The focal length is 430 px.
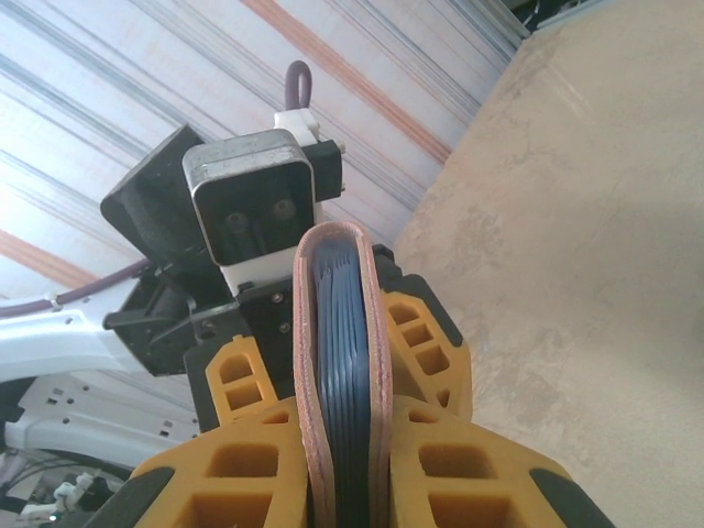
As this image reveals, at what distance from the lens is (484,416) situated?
0.40 m

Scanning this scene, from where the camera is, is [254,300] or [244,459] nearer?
[244,459]

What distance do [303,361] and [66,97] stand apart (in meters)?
0.73

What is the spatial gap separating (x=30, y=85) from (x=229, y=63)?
11.02 inches

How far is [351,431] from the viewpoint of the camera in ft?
0.23

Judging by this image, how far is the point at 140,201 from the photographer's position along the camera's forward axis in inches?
8.63

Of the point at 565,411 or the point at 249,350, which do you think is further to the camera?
the point at 565,411

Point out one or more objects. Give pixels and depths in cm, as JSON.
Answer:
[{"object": "holder", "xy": [306, 363], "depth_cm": 7.5}]

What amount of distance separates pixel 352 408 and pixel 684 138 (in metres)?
0.44

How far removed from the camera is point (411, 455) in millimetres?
67

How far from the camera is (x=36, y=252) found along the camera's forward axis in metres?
0.66

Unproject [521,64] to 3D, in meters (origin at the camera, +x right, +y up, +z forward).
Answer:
(0.285, 0.326, 0.711)

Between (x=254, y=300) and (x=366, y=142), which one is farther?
(x=366, y=142)

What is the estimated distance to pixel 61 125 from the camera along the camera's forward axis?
2.070 feet

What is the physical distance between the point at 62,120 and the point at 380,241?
0.54 m

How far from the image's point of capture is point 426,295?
6.92 inches

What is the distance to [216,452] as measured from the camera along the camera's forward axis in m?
0.07

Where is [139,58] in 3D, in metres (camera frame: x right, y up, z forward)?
(-0.313, 0.302, 0.640)
